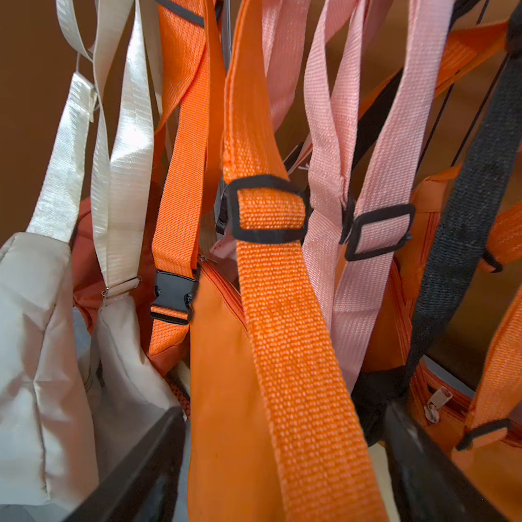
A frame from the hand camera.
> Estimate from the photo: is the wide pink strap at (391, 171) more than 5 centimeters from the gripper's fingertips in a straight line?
yes
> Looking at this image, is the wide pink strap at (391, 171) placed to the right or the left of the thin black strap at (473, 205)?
left
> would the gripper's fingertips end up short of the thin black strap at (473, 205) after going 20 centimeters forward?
no
